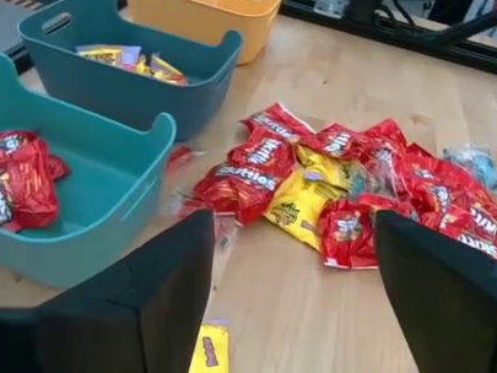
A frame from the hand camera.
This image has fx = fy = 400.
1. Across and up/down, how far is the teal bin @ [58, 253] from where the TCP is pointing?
left by 130 mm; down by 74 mm
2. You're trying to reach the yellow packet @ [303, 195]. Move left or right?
right
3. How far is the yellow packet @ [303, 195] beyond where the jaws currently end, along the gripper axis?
238 mm
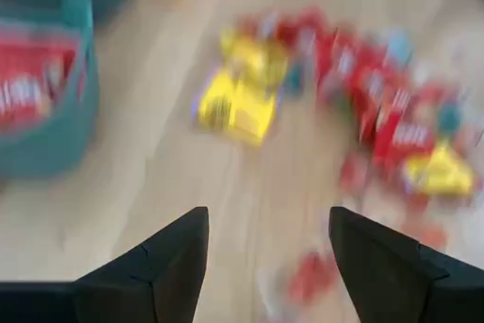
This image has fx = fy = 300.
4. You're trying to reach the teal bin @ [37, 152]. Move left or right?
left
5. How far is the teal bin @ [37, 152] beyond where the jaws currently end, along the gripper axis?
99 mm
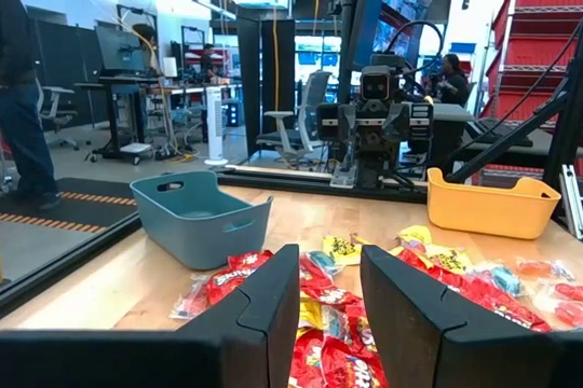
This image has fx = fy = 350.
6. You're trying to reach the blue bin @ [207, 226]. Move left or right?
left
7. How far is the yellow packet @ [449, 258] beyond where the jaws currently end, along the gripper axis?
329 mm
